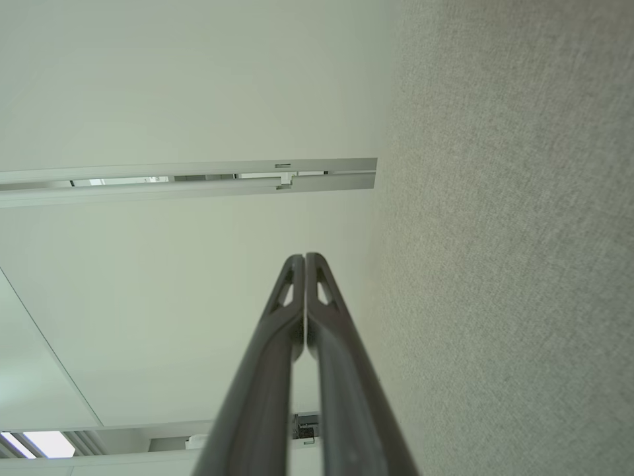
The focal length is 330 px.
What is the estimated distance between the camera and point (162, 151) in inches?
27.51

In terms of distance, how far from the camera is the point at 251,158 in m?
0.731

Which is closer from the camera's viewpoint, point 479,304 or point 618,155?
point 618,155

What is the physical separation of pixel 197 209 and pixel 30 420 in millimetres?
1237

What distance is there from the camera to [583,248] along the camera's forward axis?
146mm

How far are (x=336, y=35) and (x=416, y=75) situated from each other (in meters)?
0.405

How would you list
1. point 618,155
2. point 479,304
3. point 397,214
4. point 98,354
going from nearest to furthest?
1. point 618,155
2. point 479,304
3. point 397,214
4. point 98,354

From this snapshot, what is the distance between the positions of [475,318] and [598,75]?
14.8cm

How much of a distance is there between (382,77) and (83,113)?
2.058 ft

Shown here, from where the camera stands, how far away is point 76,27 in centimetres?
55.6

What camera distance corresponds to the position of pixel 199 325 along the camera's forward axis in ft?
3.245

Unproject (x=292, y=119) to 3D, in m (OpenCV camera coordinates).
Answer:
(-0.055, -0.255, 0.694)

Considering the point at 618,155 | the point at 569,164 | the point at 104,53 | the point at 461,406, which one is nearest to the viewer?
the point at 618,155

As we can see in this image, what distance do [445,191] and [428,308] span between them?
0.335 feet

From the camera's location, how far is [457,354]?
24.6cm

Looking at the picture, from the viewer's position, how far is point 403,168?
0.332m

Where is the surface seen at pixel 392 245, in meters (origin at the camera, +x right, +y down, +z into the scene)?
(0.083, 0.008, 0.370)

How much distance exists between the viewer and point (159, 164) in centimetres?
71.4

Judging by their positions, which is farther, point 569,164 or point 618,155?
point 569,164

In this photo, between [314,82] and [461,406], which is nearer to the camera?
[461,406]

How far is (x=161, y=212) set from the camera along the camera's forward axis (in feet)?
2.544

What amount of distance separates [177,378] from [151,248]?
1.833ft

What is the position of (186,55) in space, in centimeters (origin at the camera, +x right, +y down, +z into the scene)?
(-25.6, -35.6, 60.9)
